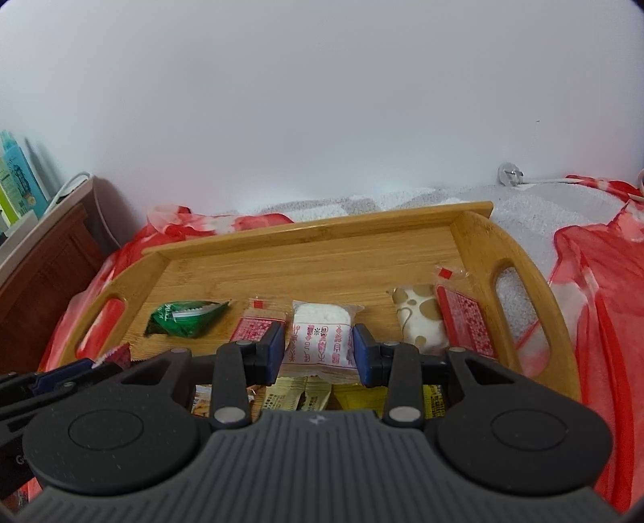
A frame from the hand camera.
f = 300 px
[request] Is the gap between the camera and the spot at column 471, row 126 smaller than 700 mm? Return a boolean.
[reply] True
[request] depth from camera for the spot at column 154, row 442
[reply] Approximately 43 mm
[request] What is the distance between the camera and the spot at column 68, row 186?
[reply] Approximately 380 mm
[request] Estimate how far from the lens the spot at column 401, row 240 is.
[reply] Approximately 249 mm
